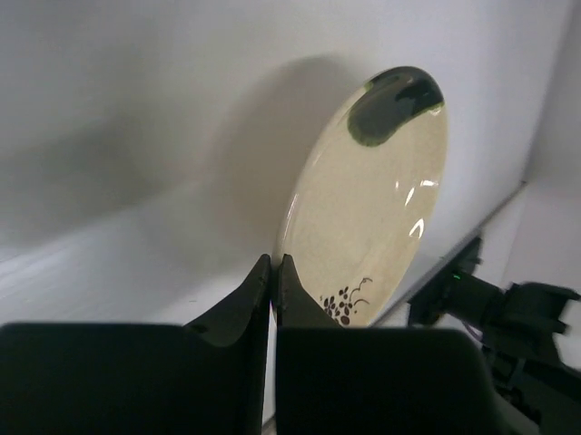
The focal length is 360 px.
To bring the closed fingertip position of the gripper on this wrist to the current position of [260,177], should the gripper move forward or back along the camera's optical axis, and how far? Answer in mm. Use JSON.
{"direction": "forward", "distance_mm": 53}

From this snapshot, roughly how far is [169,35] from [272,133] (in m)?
0.072

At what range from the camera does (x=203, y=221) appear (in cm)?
18.6

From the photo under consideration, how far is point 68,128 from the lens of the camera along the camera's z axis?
130 mm

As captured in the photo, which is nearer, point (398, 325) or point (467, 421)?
point (467, 421)

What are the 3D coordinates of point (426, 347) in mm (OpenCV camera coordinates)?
(13, 12, 33)

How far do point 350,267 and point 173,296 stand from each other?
102mm

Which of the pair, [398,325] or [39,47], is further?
[398,325]

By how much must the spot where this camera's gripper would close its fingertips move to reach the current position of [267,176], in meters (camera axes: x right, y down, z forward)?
(-0.007, -0.042, 0.055)

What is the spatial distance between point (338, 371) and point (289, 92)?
0.603 ft

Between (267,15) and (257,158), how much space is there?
0.228ft

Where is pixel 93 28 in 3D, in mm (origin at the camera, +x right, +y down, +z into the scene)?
(-70, -68, 125)

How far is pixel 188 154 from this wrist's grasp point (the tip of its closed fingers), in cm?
6.6

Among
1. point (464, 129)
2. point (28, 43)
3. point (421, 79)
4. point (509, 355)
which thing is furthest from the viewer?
point (509, 355)

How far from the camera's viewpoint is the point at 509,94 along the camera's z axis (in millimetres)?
425

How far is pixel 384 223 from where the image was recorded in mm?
223

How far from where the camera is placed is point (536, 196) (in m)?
0.633

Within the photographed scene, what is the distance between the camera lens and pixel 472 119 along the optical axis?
1.235ft

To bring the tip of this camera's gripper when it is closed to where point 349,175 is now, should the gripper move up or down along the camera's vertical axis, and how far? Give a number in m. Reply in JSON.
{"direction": "up", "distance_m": 0.040}

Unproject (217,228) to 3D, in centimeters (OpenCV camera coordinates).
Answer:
(-4.0, 0.4, 19.4)

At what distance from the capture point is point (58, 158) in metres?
0.131

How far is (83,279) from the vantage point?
0.154 metres

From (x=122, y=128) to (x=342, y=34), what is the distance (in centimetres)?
13.8

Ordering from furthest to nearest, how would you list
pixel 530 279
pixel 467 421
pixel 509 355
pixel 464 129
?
pixel 530 279 → pixel 509 355 → pixel 464 129 → pixel 467 421

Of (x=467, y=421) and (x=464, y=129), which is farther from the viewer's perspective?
(x=464, y=129)

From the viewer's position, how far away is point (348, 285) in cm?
21.7

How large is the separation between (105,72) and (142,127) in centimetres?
2.4
